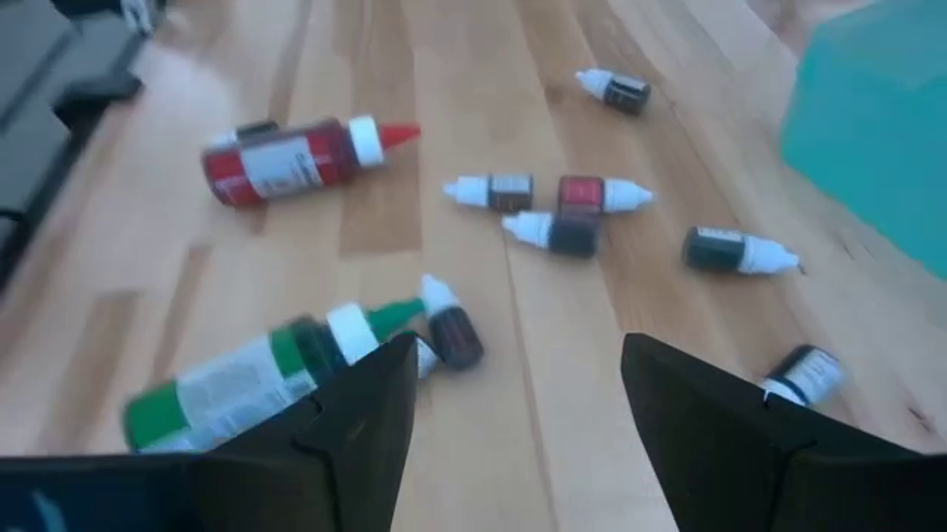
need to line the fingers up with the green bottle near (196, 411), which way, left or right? left
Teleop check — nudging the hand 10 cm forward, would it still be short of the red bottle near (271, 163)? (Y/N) Y
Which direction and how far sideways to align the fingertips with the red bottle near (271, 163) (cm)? left 12.3
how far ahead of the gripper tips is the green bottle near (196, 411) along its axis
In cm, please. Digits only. 5.2
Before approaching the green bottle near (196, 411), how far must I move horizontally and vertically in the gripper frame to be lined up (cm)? left 11.5, down 5.7
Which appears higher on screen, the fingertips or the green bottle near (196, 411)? the fingertips
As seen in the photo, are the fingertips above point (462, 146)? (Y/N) N
